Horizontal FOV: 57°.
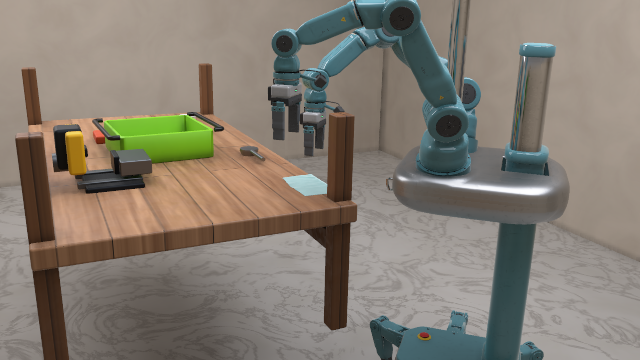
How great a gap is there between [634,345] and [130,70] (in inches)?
152.49

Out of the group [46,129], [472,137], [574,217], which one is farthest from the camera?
[574,217]

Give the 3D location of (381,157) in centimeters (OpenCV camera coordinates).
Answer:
(58.4, -21.4, 557.4)

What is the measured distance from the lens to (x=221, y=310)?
8.986ft

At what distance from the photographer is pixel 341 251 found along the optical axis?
1847 millimetres

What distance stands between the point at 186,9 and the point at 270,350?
317.9 cm

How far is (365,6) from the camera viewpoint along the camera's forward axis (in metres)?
1.372

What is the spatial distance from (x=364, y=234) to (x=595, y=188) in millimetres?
1436

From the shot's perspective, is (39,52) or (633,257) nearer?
(633,257)

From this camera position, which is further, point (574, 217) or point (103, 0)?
point (103, 0)

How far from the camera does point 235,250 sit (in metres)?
3.407

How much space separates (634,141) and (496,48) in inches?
50.06

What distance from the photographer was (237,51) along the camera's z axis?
195.13 inches

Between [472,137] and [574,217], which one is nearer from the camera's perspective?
[472,137]

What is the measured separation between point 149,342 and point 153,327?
12.0cm

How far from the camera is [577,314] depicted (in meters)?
2.772

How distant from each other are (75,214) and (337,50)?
3.000ft

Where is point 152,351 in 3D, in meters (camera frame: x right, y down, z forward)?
(-0.686, 0.703, 2.406)

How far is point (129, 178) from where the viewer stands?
189.8 centimetres

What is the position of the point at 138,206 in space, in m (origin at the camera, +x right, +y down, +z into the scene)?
(-0.530, 0.077, 1.715)

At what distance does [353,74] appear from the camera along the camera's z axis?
18.009ft

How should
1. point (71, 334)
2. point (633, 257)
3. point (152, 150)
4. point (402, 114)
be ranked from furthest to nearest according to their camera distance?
point (402, 114), point (633, 257), point (71, 334), point (152, 150)

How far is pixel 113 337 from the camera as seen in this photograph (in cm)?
250.0
